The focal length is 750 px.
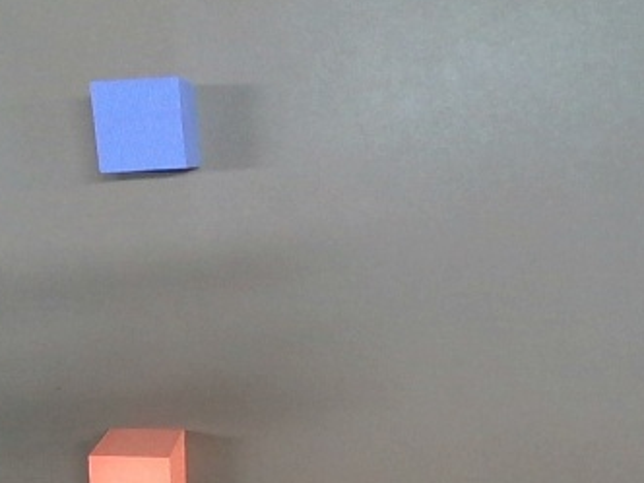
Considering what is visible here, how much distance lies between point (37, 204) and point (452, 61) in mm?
329

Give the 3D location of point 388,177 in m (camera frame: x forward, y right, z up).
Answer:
(0.572, 0.050, 0.046)

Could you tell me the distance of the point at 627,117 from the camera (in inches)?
22.22

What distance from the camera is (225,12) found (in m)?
0.56

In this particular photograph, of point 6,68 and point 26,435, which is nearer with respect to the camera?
point 6,68

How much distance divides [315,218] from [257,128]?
0.258 feet

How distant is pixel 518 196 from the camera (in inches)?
22.56

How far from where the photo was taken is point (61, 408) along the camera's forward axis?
600 millimetres

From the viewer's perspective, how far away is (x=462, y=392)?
1.946ft

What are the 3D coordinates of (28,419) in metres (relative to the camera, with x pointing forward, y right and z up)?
(0.602, -0.242, -0.147)

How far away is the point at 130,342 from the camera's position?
592 mm

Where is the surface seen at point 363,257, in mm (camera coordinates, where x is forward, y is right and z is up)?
(581, 32, -13)

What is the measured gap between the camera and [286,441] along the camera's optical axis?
60.1cm

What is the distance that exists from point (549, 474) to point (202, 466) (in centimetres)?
28.7

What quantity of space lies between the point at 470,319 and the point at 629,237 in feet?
0.44

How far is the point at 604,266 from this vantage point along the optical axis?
22.78 inches

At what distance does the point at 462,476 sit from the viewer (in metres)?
0.60

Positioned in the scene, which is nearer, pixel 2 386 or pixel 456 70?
pixel 456 70

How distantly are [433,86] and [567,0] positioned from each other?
11.0 cm

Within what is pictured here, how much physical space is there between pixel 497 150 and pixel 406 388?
197 millimetres

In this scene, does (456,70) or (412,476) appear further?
(412,476)
